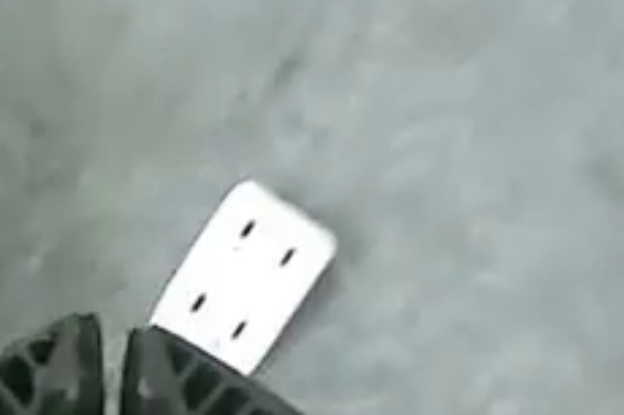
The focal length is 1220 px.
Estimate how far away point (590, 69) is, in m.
0.335
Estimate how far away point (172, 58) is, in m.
0.338
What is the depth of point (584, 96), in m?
0.334
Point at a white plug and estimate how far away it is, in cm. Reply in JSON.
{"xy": [259, 261], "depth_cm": 30.7}
